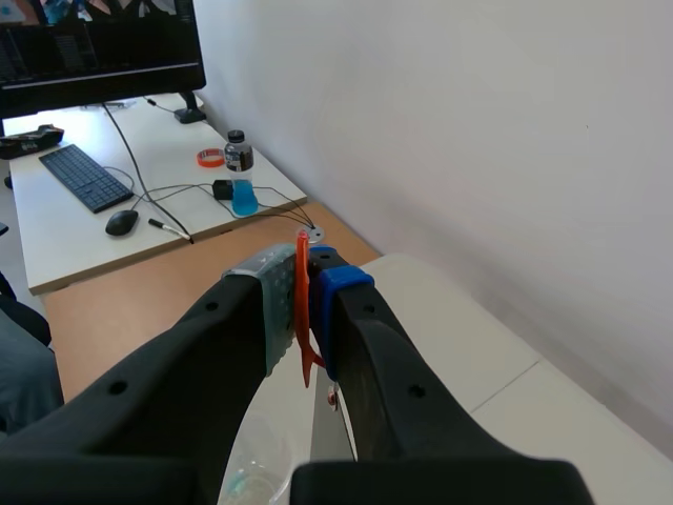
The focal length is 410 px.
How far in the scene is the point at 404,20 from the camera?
70.8 cm

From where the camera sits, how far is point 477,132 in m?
0.66

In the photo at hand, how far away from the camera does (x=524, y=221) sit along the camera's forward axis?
0.65 metres

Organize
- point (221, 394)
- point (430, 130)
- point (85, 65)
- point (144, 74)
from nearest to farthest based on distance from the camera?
point (221, 394), point (430, 130), point (85, 65), point (144, 74)

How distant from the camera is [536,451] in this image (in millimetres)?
444

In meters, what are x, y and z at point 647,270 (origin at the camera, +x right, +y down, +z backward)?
(0.389, 0.026, -0.518)

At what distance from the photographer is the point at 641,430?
0.60 metres

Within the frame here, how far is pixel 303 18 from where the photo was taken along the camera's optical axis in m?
0.95

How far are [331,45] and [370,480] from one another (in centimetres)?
97.8

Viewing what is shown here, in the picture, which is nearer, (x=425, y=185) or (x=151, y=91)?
(x=425, y=185)

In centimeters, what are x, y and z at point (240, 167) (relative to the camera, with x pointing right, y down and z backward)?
(-25.4, -20.6, -102.6)

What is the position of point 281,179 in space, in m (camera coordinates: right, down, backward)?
(-0.185, -0.215, -1.253)

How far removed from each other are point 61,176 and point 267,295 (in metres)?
1.39

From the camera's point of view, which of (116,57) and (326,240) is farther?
(116,57)

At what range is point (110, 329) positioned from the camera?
32.15 inches

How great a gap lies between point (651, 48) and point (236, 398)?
560 millimetres

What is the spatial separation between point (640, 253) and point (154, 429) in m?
0.61

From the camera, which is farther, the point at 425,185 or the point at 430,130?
the point at 425,185

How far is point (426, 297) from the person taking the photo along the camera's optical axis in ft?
2.03

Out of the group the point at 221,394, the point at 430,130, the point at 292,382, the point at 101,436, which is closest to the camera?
the point at 101,436

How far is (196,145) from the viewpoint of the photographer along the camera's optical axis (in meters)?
1.40

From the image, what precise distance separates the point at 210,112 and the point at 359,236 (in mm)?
988

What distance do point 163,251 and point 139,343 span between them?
0.932 feet
